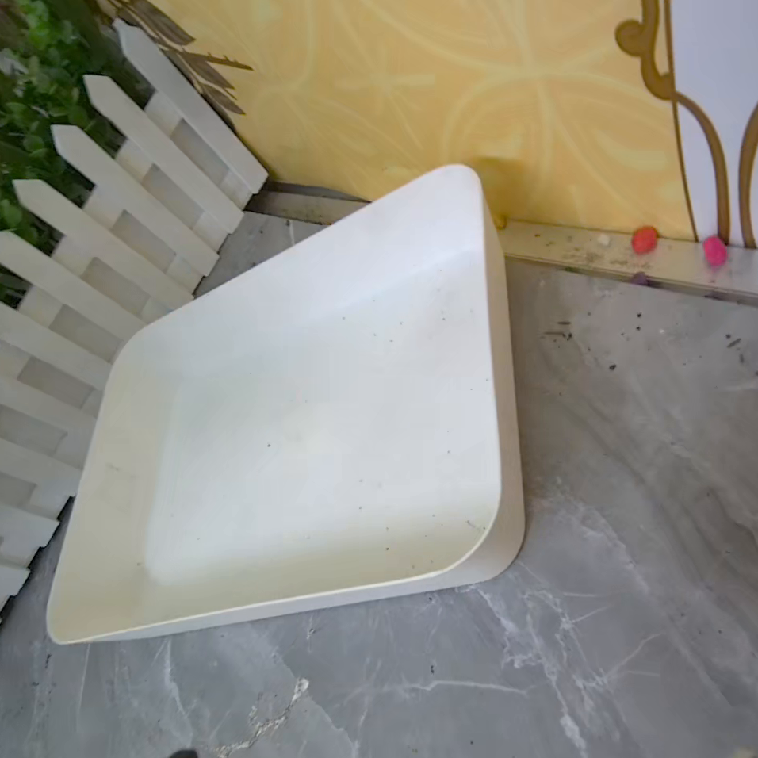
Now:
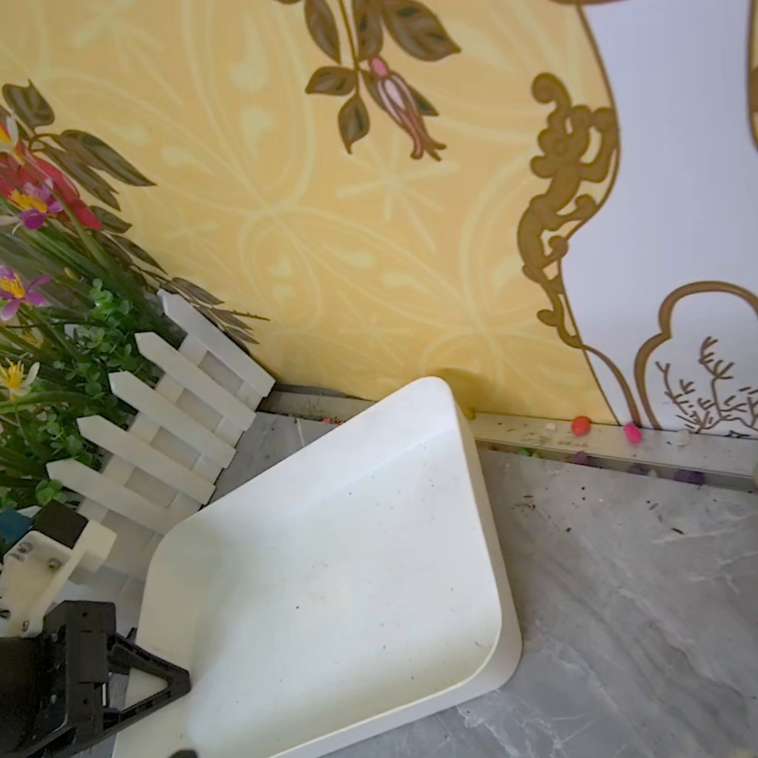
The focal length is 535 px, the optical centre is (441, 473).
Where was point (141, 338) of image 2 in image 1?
[92, 82]
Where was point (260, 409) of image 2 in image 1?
[249, 208]
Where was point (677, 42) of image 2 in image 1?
out of view
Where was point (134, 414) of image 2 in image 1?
[89, 188]
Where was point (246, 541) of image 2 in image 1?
[215, 358]
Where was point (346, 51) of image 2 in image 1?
out of view
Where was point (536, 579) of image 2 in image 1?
[563, 427]
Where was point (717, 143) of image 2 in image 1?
out of view
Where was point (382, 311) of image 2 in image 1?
[396, 43]
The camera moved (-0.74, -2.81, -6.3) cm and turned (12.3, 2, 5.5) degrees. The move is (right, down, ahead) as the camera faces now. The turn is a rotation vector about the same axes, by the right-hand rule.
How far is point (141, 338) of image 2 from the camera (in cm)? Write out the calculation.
In image 1: (92, 82)
Lens distortion: small, but non-square pixels can throw off triangulation
Depth ≈ 42.3 cm
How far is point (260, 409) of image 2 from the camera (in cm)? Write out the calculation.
In image 1: (249, 208)
Lens distortion: small, but non-square pixels can throw off triangulation
Depth ≈ 52.3 cm
